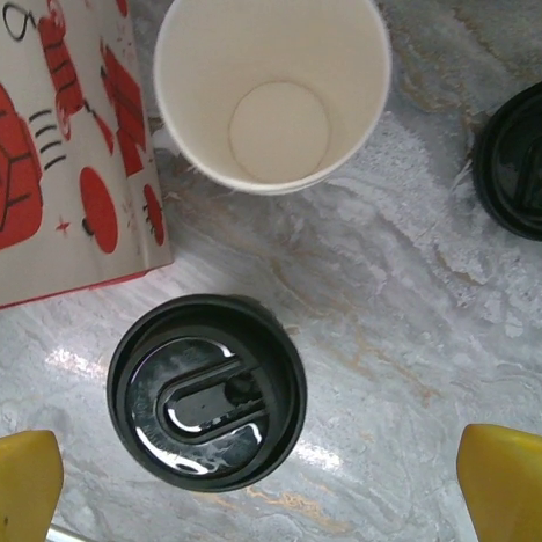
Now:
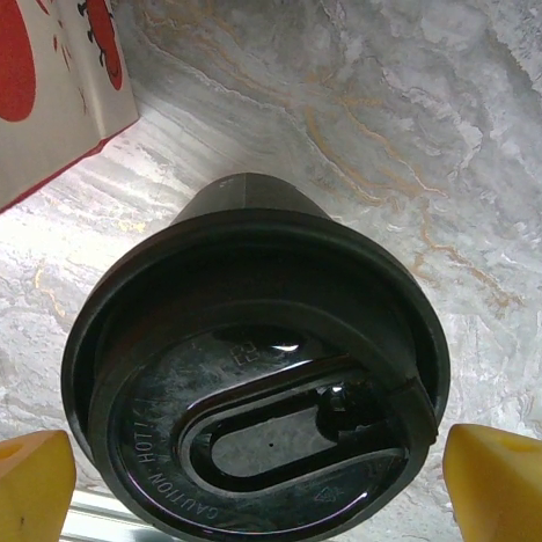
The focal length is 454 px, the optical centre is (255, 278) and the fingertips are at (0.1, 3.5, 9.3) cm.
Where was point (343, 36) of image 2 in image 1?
[292, 217]
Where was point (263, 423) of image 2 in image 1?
[199, 392]
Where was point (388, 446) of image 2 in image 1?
[259, 409]
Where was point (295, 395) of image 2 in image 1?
[214, 376]
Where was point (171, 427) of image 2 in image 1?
[156, 394]
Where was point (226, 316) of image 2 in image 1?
[183, 333]
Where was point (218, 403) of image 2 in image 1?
[178, 380]
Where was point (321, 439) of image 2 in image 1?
[227, 403]
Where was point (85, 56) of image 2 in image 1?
[143, 229]
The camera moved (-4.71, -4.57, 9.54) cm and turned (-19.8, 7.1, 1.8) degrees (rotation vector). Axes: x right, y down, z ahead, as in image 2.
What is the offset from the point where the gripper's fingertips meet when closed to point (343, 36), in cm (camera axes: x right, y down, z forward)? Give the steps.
Same point in image 1: (292, 217)
Lens distortion: small
Corrected for the turn = (292, 217) rotated by (19.8, -7.1, -1.8) degrees = (231, 42)
Shift in x = 231 − 343 = -112 px
Pixels from centre = 231 − 255 = -24 px
Depth = (focal length × move right − pixels from centre × move ahead) / shift = (454 × (-4.71) − (-24) × 9.54) / (-112) = (-2138.34 − (-228.96)) / (-112) = -1909.38 / (-112) = 17.0 cm
Right of the camera = (x − centre x) × depth / focal length = (343 − 255) × 17.0 / 454 = 3.3 cm
Down from the camera = (y − centre y) × depth / focal length = (36 − 278) × 17.0 / 454 = -9.1 cm
From the fingertips = (right, down, depth) − fingertips = (3.3, -9.1, 17.0) − (0.1, 3.5, 9.3) = (3.2, -12.6, 7.7) cm
Between the fingers? no
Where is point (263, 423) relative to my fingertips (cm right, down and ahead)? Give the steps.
Same point in image 1: (199, 392)
Lens distortion: small
Corrected for the turn = (199, 392) rotated by (19.8, -7.1, -1.8) degrees = (144, 236)
Shift in y = 236 − 423 = -187 px
Pixels from centre = 236 − 278 = -42 px
Depth = (focal length × move down − pixels from centre × move ahead) / shift = (454 × (-4.57) − (-42) × 9.54) / (-187) = (-2074.78 − (-400.68)) / (-187) = -1674.1 / (-187) = 9.0 cm
Right of the camera = (x − centre x) × depth / focal length = (263 − 255) × 9.0 / 454 = 0.2 cm
Down from the camera = (y − centre y) × depth / focal length = (423 − 278) × 9.0 / 454 = 2.9 cm
From the fingertips = (right, down, depth) − fingertips = (0.2, 2.9, 9.0) − (0.1, 3.5, 9.3) = (0.1, -0.6, -0.3) cm
Between the fingers? yes
